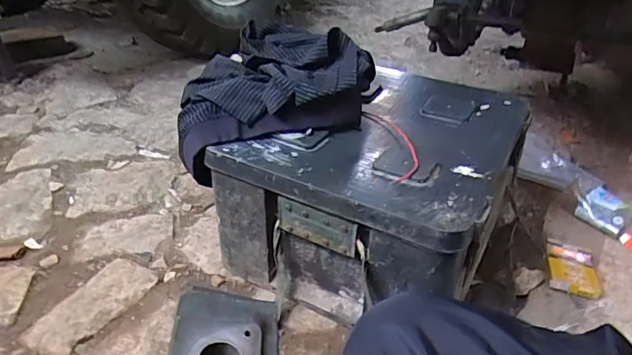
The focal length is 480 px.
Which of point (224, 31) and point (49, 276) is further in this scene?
point (224, 31)

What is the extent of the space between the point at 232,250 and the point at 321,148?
213mm

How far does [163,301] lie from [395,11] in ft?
6.317

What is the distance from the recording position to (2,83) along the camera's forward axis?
1351 millimetres

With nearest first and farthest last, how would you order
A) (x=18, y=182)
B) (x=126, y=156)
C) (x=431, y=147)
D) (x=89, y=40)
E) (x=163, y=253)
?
1. (x=431, y=147)
2. (x=163, y=253)
3. (x=18, y=182)
4. (x=126, y=156)
5. (x=89, y=40)

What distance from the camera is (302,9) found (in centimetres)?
213.5

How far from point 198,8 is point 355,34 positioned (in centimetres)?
79.0

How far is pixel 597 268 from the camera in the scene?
770 mm

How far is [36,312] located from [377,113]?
57.7cm

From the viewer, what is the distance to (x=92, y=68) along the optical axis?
59.66 inches

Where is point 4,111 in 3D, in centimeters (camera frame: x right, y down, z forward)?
(-80.7, -17.0, 125.4)

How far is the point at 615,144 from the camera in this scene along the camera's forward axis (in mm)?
1110

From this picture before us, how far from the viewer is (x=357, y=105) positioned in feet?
2.169

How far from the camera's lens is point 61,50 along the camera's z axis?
63.30 inches

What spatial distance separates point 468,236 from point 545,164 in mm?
576

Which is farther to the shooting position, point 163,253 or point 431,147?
point 163,253

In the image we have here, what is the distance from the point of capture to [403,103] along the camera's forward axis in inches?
29.41

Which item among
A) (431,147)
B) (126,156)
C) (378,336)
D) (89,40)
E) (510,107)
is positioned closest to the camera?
(378,336)

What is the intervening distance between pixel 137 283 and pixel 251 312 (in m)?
0.351

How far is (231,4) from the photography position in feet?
4.991

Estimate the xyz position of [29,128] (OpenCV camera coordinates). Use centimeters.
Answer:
(-68.8, -11.8, 116.3)

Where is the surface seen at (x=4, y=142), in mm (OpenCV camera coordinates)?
(-721, -81, 1119)
